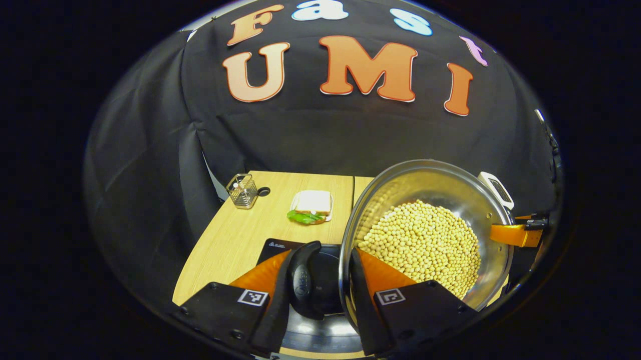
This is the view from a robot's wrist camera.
At what distance from the camera does point x=215, y=245 appear (m)? Return JSON. Answer: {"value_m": 0.366}
At what distance from the camera does point x=275, y=191 appear (m)? Return JSON. Answer: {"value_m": 0.579}
At what distance from the camera does point x=223, y=267 appear (m)? Return JSON. Answer: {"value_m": 0.311}
At what distance from the camera does point x=203, y=267 appear (m)? Return JSON. Answer: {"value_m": 0.295}
At what distance from the camera does point x=414, y=179 appear (m)? Return JSON. Answer: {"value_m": 0.196}
At what distance from the camera does point x=348, y=278 appear (m)? Return JSON. Answer: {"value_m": 0.098}
Point x=223, y=267 and point x=348, y=278: distance (m)? Return JSON. Answer: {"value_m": 0.388}
